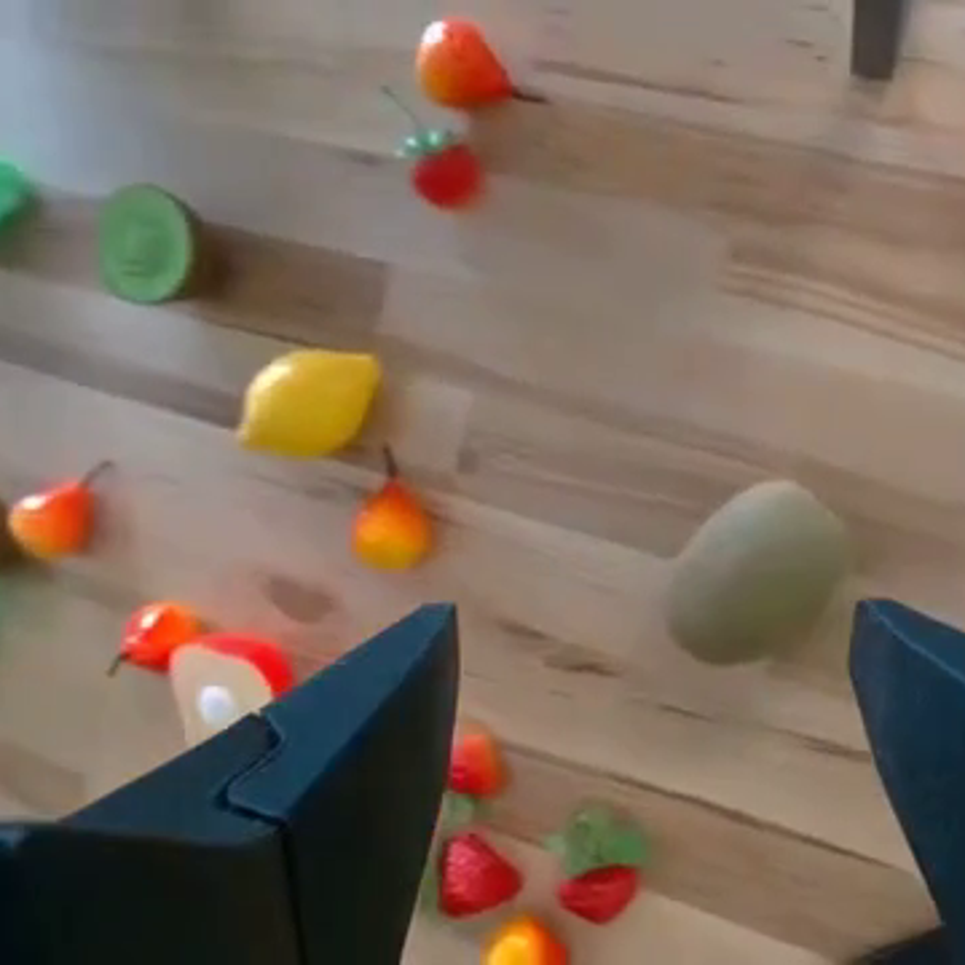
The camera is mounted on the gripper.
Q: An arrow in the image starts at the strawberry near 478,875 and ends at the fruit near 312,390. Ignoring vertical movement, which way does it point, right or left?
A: left
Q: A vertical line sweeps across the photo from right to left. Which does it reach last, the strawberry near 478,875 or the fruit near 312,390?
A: the fruit
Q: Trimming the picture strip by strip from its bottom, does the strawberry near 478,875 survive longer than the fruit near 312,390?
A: no
